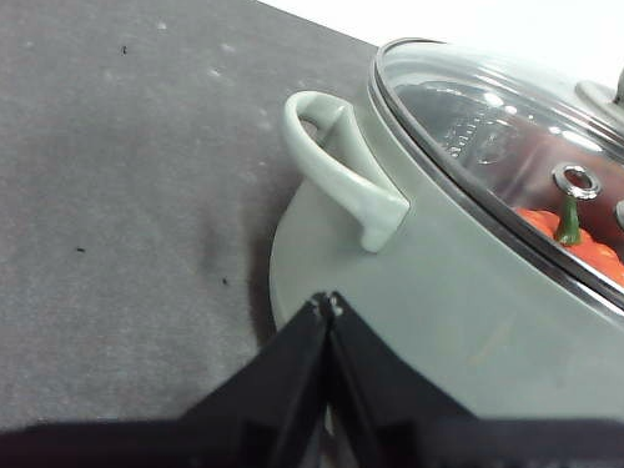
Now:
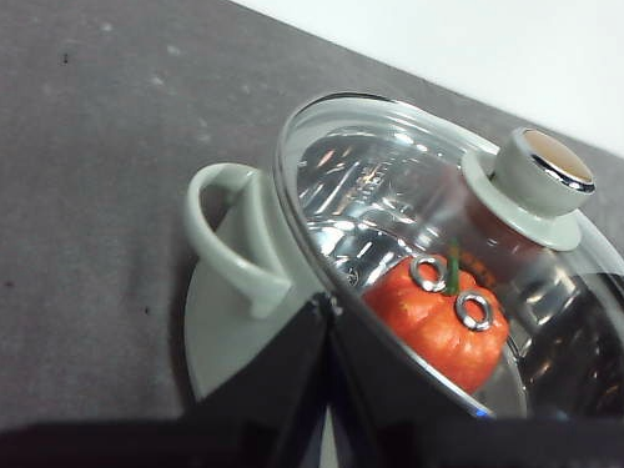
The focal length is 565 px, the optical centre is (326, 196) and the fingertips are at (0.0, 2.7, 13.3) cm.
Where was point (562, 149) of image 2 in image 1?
out of view
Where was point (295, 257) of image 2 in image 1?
[411, 173]
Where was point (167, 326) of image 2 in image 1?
[247, 297]
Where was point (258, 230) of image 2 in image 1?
[363, 151]
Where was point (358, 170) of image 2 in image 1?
[442, 132]
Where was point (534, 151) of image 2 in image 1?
out of view
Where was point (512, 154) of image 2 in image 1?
out of view
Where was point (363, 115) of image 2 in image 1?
[448, 69]
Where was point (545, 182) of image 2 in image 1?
out of view
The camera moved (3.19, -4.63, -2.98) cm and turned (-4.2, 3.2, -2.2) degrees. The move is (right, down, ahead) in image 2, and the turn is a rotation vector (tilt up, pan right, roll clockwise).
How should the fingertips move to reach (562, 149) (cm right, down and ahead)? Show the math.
In image 1: out of view, so can't triangulate
Estimated depth ≈ 27.7 cm
Right of the camera = (x - centre x) · depth / focal length = (562 - 326) · 27.7 / 565 = 11.6 cm
Down from the camera = (y - centre y) · depth / focal length = (149 - 196) · 27.7 / 565 = -2.3 cm
Offset = (right, down, depth) - fingertips = (11.6, -2.3, 27.7) - (0.0, 2.7, 13.3) = (11.6, -5.0, 14.4) cm
Between the fingers? no
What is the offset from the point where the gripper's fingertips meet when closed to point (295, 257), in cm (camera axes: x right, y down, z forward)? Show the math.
In image 1: (411, 173)
Lens distortion: small
With the camera's turn undone = (411, 173) rotated by (4.2, -3.2, 2.2) degrees = (381, 134)
Parallax in y = 134 - 257 = -123 px
Pixels from centre = 134 - 196 = -62 px
Depth = (focal length · move down - pixels from centre · move ahead) / parallax = (565 · (-4.63) - (-62) · (-2.98)) / (-123) = (-2615.95 - 184.76) / (-123) = -2800.71 / (-123) = 22.8 cm
Right of the camera = (x - centre x) · depth / focal length = (295 - 326) · 22.8 / 565 = -1.3 cm
Down from the camera = (y - centre y) · depth / focal length = (257 - 196) · 22.8 / 565 = 2.5 cm
Offset = (right, down, depth) - fingertips = (-1.3, 2.5, 22.8) - (0.0, 2.7, 13.3) = (-1.3, -0.2, 9.5) cm
Between the fingers? no
